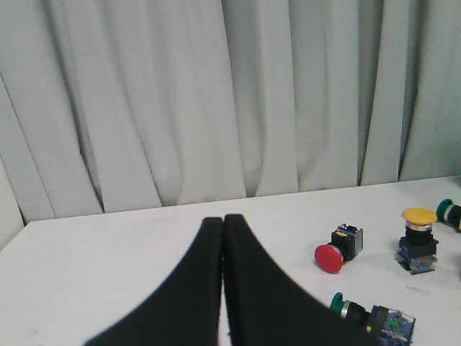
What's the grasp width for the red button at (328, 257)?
3.5 cm
